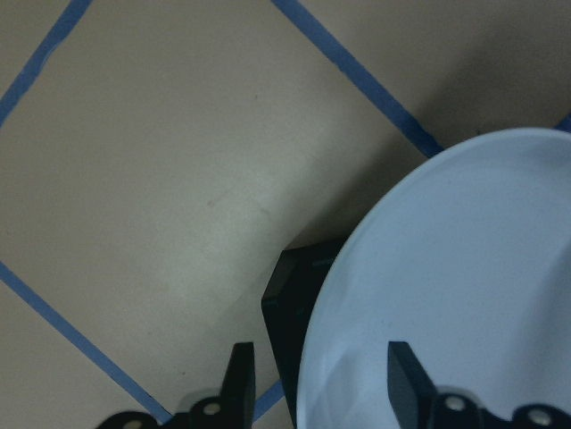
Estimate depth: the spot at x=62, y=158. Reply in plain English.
That's 23.8 cm.
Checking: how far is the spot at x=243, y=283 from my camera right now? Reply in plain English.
About 24.3 cm.
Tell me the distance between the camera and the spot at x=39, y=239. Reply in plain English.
About 25.0 cm from the camera.
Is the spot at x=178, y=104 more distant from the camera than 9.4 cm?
yes
